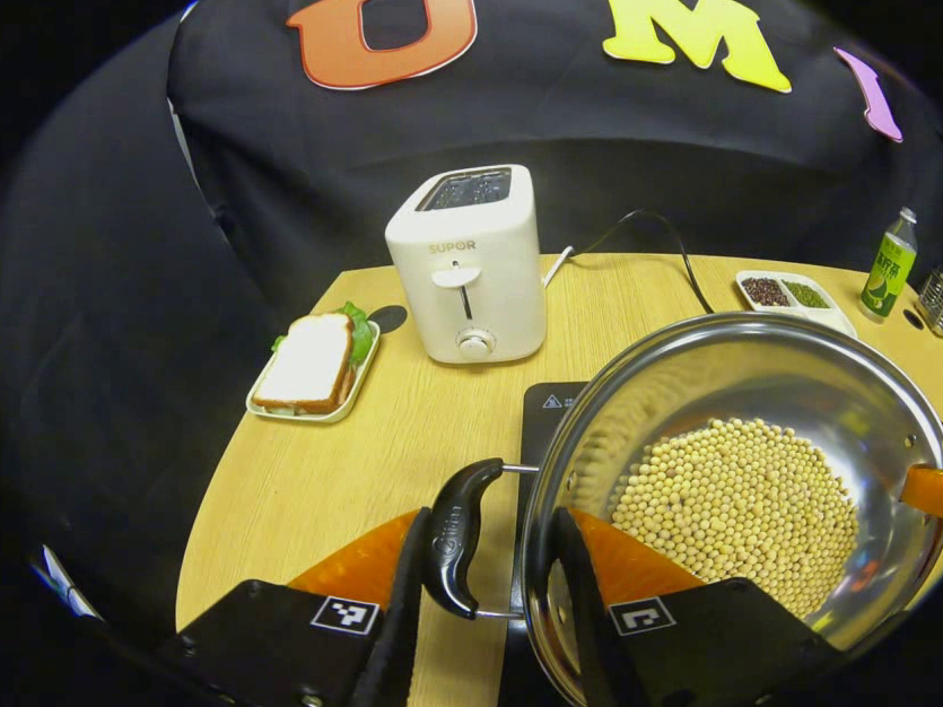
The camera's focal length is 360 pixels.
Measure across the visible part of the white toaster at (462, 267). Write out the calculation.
Real size ≈ 10.7 cm
Opposite edges: (399, 274), (538, 259)
Apparent size = √((538 - 399)² + (274 - 259)²) = 140 px
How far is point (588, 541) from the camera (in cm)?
10.9
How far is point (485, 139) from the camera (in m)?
0.40
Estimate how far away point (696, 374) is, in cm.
18.6
